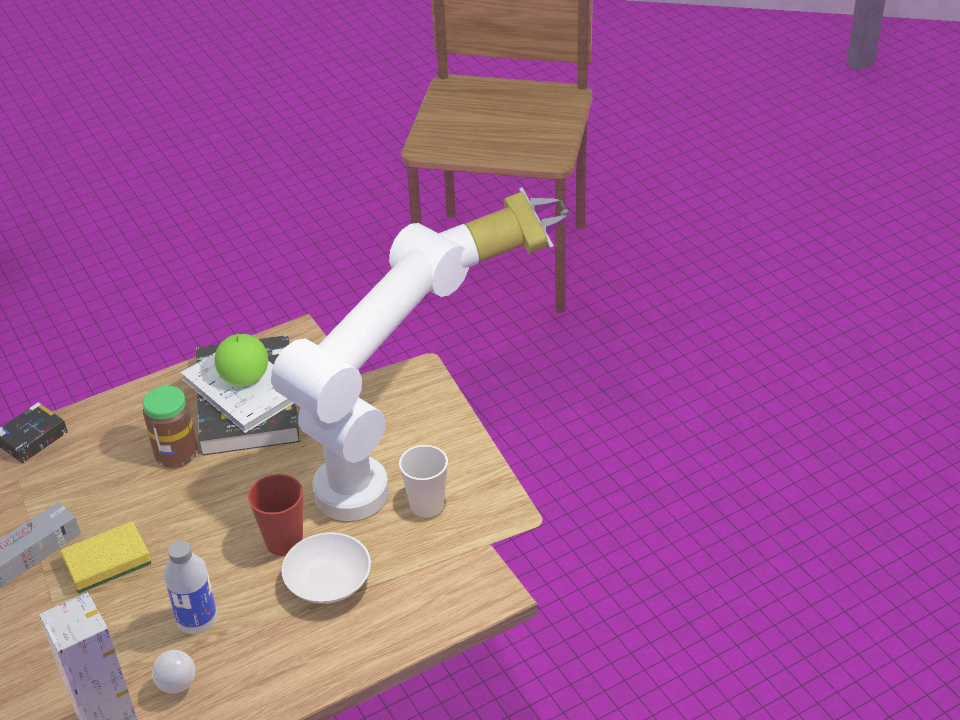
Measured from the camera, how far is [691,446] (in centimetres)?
350.3

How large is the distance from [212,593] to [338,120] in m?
2.854

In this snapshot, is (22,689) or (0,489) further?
(0,489)

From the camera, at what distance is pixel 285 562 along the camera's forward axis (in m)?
2.063

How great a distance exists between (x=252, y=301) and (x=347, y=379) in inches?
80.64

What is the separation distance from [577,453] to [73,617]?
187.1 centimetres

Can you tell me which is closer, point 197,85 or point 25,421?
point 25,421

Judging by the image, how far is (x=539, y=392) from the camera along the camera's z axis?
366.4 centimetres

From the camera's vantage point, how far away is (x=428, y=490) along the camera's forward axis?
2111 mm

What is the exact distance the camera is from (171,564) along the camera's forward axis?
194.5 centimetres

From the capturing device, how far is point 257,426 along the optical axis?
2271mm

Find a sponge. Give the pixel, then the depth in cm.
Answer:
[105,557], 208.9 cm

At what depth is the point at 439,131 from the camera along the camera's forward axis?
3.735 m

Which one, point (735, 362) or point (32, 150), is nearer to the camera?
point (735, 362)

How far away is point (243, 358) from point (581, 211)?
2019 millimetres

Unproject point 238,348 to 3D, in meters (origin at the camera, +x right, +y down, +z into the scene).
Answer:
(-0.377, -0.018, 2.270)

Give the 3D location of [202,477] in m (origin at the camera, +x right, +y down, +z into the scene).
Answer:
(-0.427, 0.181, 2.238)

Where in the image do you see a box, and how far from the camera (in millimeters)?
(31,432), 2286 millimeters

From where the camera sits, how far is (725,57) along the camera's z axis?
4.854 meters
